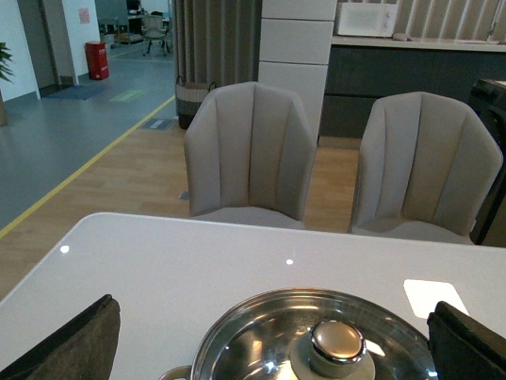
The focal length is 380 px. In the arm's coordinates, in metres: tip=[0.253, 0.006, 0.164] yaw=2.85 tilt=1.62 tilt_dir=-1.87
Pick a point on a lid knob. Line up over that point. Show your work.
Lid knob: at (337, 344)
Going straight down, the gripper lands: below the picture
Error right in the picture: about 0.075 m
Error up in the picture: about 0.139 m
Picture right, in the arm's axes = (cos(yaw), sin(yaw)) = (cos(2.85), sin(2.85)) = (-0.958, 0.287)
Picture up, in the arm's axes = (-sin(yaw), cos(yaw)) = (-0.287, -0.958)
Move = error right * picture right + error up * picture up = 0.075 * (-0.958, 0.287) + 0.139 * (-0.287, -0.958) = (-0.112, -0.112) m
New position = tip + move = (0.253, 0.006) + (-0.112, -0.112) = (0.141, -0.106) m
Length of the move = sqrt((-0.112)^2 + (-0.112)^2) = 0.158 m
Lined up already (within 0.02 m)? 0.158 >= 0.02, so no
